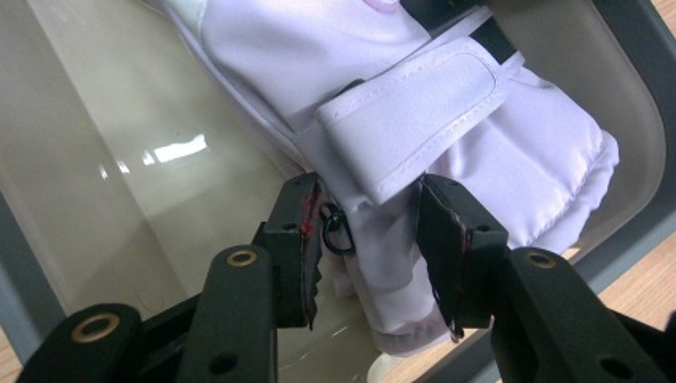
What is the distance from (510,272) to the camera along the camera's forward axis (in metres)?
0.07

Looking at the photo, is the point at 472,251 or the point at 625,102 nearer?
the point at 472,251

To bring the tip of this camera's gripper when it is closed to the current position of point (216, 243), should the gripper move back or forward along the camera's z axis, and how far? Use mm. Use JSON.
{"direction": "forward", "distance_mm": 51}

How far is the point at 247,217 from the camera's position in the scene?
16.8 centimetres

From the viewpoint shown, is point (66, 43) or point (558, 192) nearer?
point (558, 192)

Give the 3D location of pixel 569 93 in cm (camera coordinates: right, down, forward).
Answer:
(9.2, -3.8, 13.5)

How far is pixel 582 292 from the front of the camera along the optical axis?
0.199 feet

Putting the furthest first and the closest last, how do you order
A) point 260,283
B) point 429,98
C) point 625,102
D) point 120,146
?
1. point 120,146
2. point 625,102
3. point 429,98
4. point 260,283

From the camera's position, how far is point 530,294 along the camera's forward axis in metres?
0.06

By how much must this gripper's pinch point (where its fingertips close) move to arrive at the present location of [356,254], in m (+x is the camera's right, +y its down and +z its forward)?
(-0.004, 0.015, 0.003)

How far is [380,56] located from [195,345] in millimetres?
91

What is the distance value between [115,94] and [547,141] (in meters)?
0.19

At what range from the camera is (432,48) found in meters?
0.11

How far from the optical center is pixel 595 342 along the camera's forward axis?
0.05 m

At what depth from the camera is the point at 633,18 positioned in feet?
0.38

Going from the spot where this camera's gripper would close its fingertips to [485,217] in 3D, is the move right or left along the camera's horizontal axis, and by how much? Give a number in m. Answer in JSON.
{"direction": "right", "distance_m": 0.022}

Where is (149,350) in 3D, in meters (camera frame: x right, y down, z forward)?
(-0.034, 0.029, 0.062)

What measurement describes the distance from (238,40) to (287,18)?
0.02 metres

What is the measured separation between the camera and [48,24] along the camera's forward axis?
0.536 ft

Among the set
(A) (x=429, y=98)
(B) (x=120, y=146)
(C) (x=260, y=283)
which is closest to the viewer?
(C) (x=260, y=283)

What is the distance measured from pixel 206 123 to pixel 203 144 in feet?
0.04

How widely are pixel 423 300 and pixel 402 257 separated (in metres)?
0.02

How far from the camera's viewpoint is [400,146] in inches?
3.82

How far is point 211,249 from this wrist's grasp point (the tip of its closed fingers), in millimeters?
89

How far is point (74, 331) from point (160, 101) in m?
0.14

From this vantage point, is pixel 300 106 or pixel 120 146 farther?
pixel 120 146

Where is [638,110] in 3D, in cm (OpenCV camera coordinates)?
(10.8, -2.9, 12.3)
